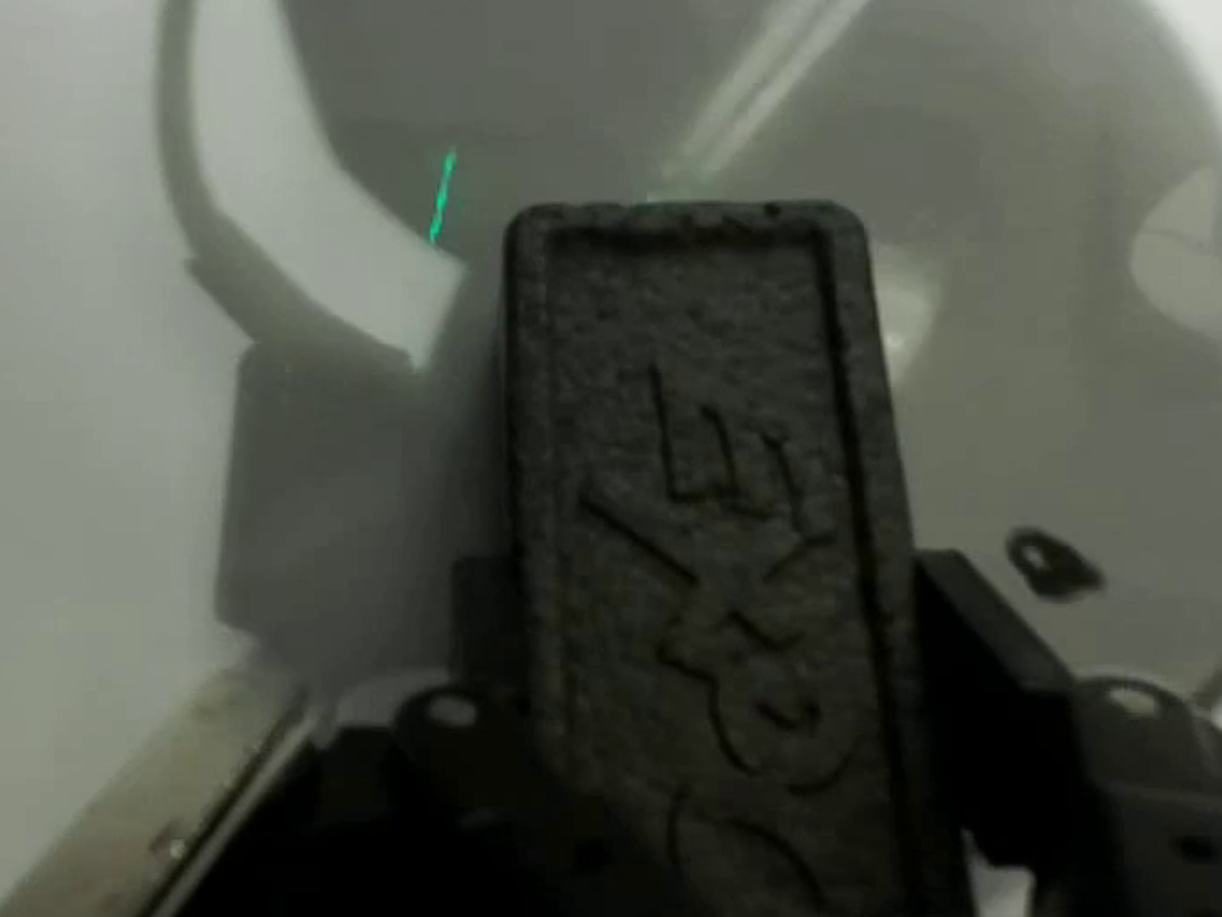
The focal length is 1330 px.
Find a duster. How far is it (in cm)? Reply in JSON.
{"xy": [705, 451], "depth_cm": 16.4}
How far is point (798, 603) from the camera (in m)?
0.154
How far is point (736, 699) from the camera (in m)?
0.148
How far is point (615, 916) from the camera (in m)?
0.089
